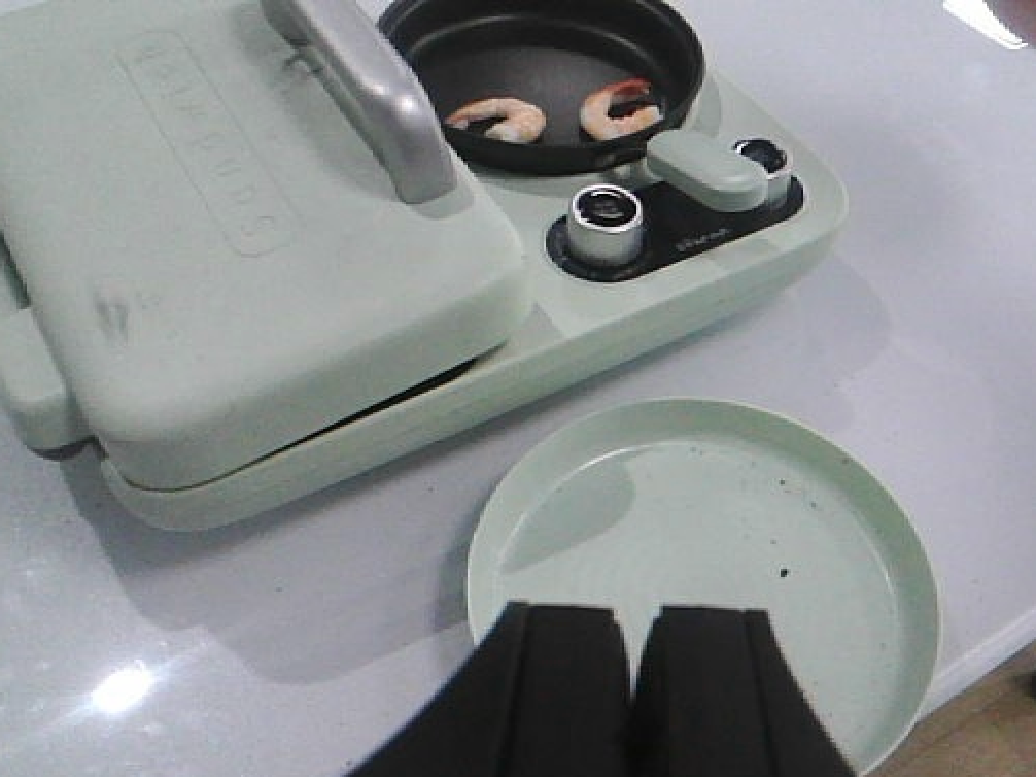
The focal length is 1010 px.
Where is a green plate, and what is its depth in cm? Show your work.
Pixel: (647, 505)
Opposite edges: (501, 482), (939, 635)
Apparent span = sqrt((939 - 501)^2 + (635 - 482)^2) = 464 px
Real span: about 18.3 cm
Distance = focal length * real span / apparent span = 1010 * 18.3 / 464 = 39.8 cm
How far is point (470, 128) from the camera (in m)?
0.504
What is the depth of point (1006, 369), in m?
0.509
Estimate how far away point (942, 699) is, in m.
0.396
